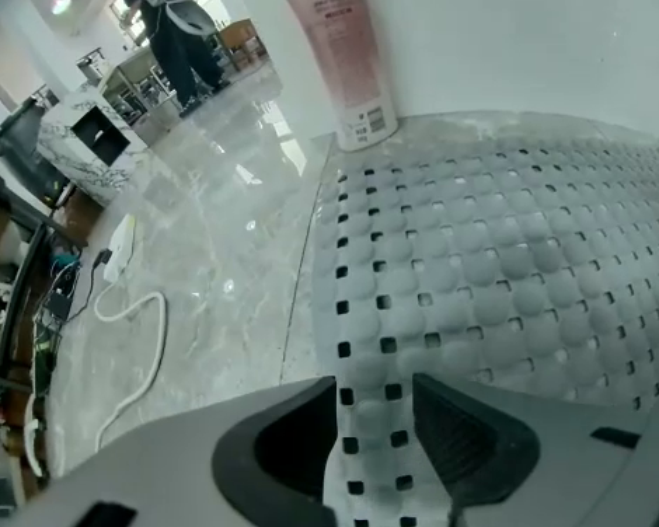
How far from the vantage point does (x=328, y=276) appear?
0.562 ft

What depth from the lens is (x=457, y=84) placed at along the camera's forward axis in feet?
0.628

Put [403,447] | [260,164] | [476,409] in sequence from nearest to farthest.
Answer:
[476,409]
[403,447]
[260,164]

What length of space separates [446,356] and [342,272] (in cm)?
9.8

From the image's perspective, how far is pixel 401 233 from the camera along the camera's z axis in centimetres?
16.4

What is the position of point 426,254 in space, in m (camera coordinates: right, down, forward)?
(0.072, -0.007, 0.147)

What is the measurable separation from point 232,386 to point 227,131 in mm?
630

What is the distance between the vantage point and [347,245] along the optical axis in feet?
0.587

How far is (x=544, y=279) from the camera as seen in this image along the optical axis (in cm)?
10.0

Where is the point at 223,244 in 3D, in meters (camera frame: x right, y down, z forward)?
(-0.129, -0.023, 0.253)

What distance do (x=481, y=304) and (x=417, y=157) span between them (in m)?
0.167

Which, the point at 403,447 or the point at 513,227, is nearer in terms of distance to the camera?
the point at 403,447

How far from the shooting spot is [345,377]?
0.129 metres

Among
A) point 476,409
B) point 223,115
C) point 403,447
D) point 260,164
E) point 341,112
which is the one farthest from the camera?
point 223,115

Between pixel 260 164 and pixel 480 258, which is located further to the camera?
pixel 260 164

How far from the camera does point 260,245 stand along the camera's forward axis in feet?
0.733

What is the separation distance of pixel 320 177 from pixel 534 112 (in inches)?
12.48

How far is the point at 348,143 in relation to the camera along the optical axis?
238mm

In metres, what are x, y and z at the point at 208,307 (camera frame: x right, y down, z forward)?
(-0.129, 0.045, 0.213)

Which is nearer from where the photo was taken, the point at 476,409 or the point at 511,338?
the point at 476,409

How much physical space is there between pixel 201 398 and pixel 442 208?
275 millimetres

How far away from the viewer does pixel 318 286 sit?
6.73 inches

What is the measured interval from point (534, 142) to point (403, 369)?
283 mm
